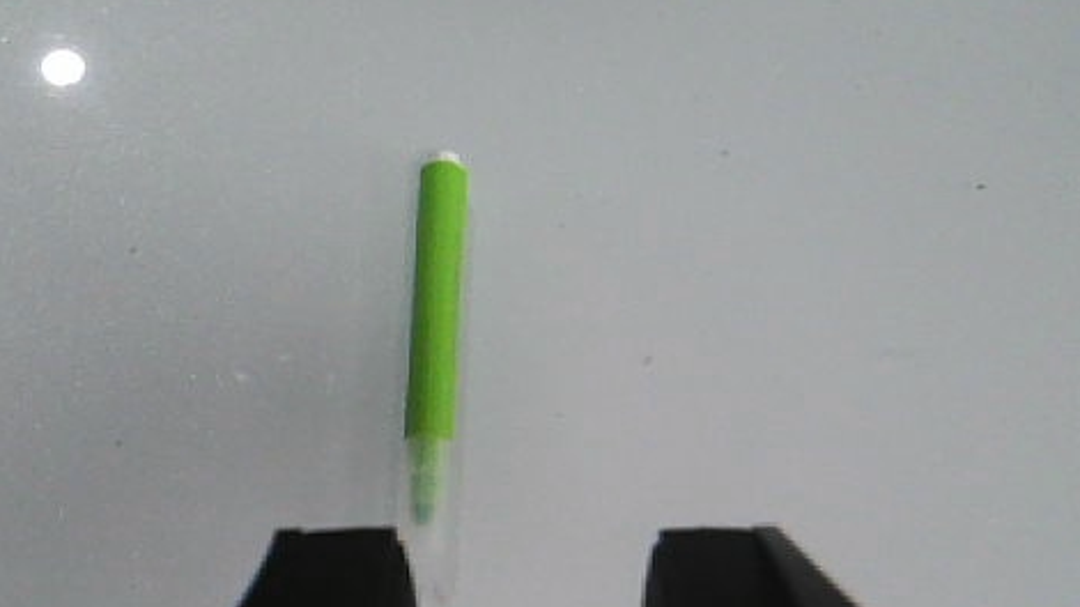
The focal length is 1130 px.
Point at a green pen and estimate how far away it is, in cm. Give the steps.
Location: (442, 235)
Opposite edges: (425, 565), (443, 152)
Span in pixels = √((443 - 425)² + (565 - 152)²) = 413 px
Physical span ≈ 13.7 cm
Depth = focal length · physical span / span in pixels = 1130 · 13.7 / 413 = 37.5 cm
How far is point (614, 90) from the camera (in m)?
0.408
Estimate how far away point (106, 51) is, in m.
0.383
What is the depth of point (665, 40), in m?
0.418
